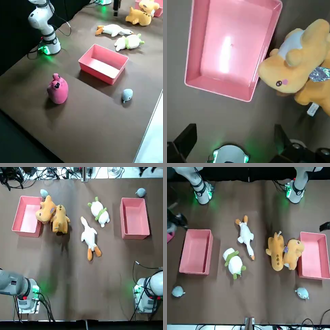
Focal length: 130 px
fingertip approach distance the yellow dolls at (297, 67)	0.20 meters.
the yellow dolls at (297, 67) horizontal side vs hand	Right.
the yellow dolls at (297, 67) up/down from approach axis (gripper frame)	Up: 0.07 meters.
